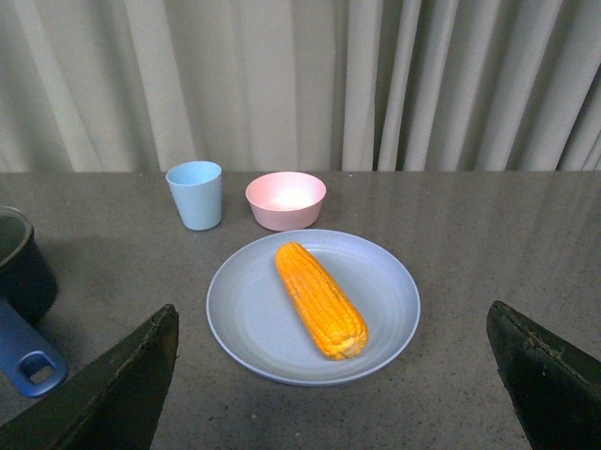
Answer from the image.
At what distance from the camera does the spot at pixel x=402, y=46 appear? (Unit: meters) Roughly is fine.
0.58 m
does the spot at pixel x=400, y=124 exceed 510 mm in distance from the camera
Yes
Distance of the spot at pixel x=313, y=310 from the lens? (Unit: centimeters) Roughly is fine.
37 cm
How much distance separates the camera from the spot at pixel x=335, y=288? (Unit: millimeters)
385 mm
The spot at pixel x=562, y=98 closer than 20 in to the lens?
No
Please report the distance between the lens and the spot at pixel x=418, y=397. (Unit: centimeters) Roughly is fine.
33 cm
